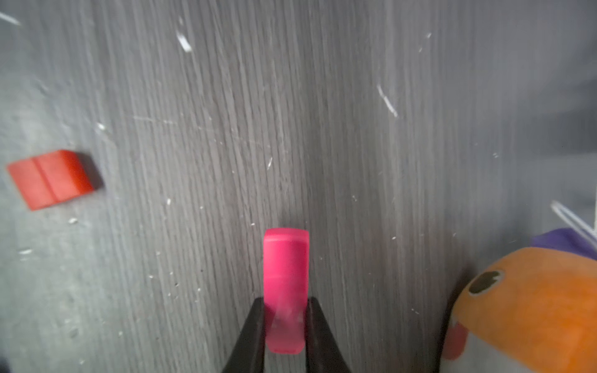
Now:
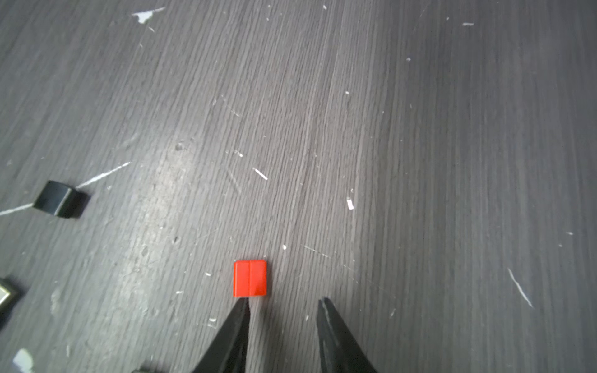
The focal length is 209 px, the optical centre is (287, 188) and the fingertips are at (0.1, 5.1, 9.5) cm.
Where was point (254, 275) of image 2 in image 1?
[54, 173]
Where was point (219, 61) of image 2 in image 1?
out of view
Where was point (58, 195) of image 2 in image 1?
out of view
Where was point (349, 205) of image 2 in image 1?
[184, 46]
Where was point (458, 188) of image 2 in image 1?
out of view
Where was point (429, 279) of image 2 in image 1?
[303, 118]
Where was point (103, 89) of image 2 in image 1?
out of view
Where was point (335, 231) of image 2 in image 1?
[174, 85]
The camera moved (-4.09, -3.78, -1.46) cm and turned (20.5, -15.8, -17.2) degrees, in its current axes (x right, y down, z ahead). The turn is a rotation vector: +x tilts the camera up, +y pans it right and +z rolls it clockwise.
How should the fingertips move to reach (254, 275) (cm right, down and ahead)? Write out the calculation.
In image 1: (54, 173)
Lens distortion: small
Without the rotation = (54, 173) rotated by (-20.5, 15.8, 17.2) degrees = (157, 197)
Parallax in x = 157 − 254 = -97 px
Pixels from centre = 157 − 287 = -130 px
Depth = (focal length × move right − pixels from centre × move ahead) ÷ parallax = (209 × (-4.09) − (-130) × (-1.46)) ÷ (-97) = (-854.81 − 189.8) ÷ (-97) = -1044.61 ÷ (-97) = 10.8 cm
Right of the camera ≈ -1.7 cm
Down from the camera ≈ 4.2 cm
From the fingertips = (right, down, depth) − fingertips = (-1.7, 4.2, 10.8) − (0.1, 5.1, 9.5) = (-1.8, -0.9, 1.3) cm
Between the fingers? maybe
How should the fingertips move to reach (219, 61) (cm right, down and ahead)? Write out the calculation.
In image 1: out of view, so can't triangulate
Estimated depth ≈ 13.8 cm
Right of the camera ≈ -4.5 cm
Down from the camera ≈ -7.8 cm
From the fingertips = (right, down, depth) − fingertips = (-4.5, -7.8, 13.8) − (0.1, 5.1, 9.5) = (-4.6, -12.9, 4.3) cm
Between the fingers? no
